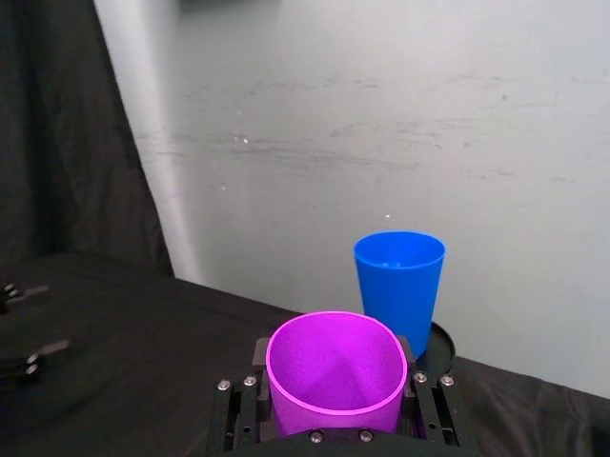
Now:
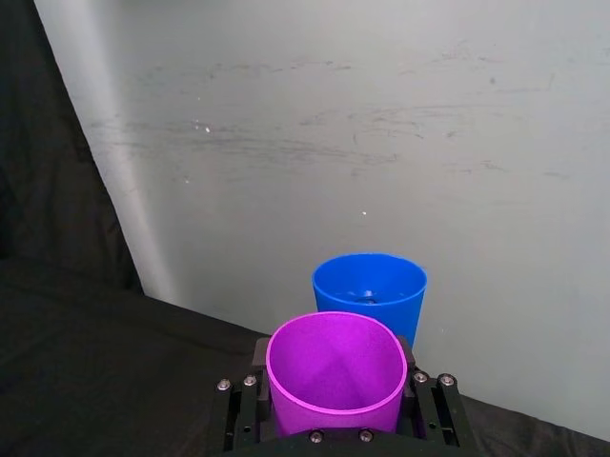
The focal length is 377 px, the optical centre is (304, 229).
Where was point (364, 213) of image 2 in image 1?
[387, 216]
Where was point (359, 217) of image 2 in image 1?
[383, 219]
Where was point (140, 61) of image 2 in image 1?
[188, 80]
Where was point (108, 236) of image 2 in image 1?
[150, 236]
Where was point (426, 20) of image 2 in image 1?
[445, 45]
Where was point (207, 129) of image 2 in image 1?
[245, 141]
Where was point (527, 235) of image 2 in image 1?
[538, 236]
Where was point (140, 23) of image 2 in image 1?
[190, 47]
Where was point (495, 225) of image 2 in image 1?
[508, 226]
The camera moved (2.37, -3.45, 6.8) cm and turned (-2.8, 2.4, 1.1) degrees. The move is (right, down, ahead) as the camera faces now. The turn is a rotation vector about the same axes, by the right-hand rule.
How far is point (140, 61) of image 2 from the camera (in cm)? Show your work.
In image 1: (188, 80)
Lens distortion: small
With the camera's turn undone = (188, 80) rotated by (2.8, -2.4, -1.1) degrees = (165, 58)
Shift in x = 165 − 140 = 25 px
Pixels from centre = 165 − 304 = -139 px
Depth = (focal length × move right − pixels from centre × move ahead) / shift = (377 × 2.37 − (-139) × 6.8) / 25 = (893.49 − (-945.2)) / 25 = 1838.69 / 25 = 73.5 cm
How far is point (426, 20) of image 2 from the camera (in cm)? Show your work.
In image 1: (445, 45)
Lens distortion: small
With the camera's turn undone = (445, 45) rotated by (2.8, -2.4, -1.1) degrees = (427, 22)
Shift in y = 22 − 20 = 2 px, too small to triangulate
Depth ≈ 49.2 cm
